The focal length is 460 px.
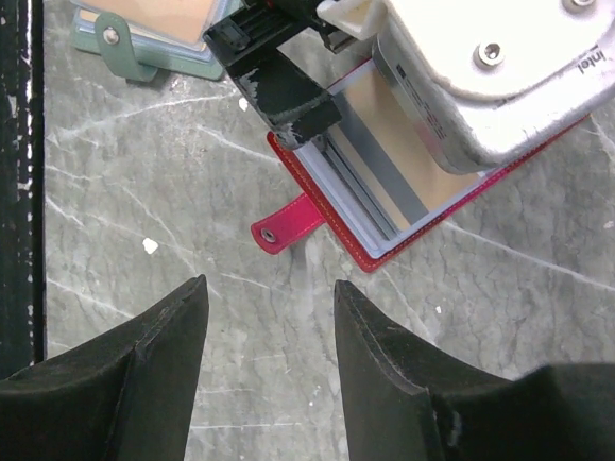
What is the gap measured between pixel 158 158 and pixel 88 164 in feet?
0.156

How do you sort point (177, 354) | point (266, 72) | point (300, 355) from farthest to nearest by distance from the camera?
point (300, 355)
point (266, 72)
point (177, 354)

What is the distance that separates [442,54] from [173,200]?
22.5cm

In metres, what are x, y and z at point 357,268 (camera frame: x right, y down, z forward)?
(0.030, 0.023, 0.281)

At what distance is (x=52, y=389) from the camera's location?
59mm

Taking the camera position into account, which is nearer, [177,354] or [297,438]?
[177,354]

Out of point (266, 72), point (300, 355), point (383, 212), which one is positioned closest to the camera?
point (266, 72)

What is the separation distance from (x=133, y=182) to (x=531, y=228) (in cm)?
24.4

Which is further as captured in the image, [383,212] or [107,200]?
[107,200]

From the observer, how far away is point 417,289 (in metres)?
0.279

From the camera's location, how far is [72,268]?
292mm

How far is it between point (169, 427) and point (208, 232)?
193mm

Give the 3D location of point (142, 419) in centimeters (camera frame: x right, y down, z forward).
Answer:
(-3.0, 3.5, 8.3)

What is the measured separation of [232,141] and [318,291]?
10.7cm

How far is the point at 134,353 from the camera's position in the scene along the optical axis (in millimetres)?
84

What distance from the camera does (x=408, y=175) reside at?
26.3cm

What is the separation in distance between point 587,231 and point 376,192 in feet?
0.410

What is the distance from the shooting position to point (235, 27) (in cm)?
17.9

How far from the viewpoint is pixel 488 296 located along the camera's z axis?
276 millimetres

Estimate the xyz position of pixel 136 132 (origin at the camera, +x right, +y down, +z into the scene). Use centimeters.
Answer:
(-10.9, -6.3, 28.9)

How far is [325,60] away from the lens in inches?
11.09

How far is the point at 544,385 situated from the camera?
0.114 feet

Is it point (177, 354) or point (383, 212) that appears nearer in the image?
point (177, 354)
